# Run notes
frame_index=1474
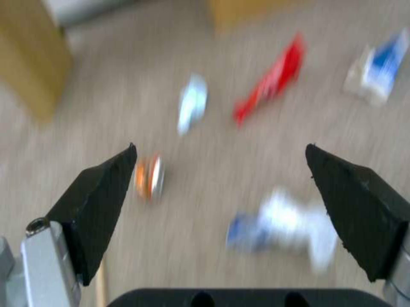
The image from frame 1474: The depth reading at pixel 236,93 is 546 millimeters.
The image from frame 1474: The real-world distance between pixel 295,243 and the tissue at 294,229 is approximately 20 millimeters.
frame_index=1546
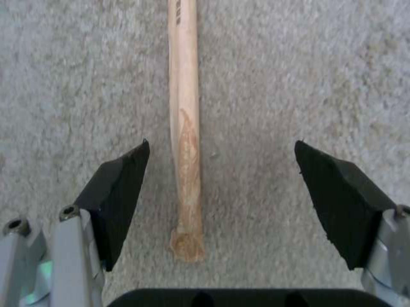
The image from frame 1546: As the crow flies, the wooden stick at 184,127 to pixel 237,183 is 40 millimeters.
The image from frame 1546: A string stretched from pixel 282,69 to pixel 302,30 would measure 25 millimeters.
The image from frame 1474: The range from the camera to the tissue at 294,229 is 356 millimeters.
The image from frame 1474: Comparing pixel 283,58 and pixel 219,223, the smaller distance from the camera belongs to pixel 219,223.
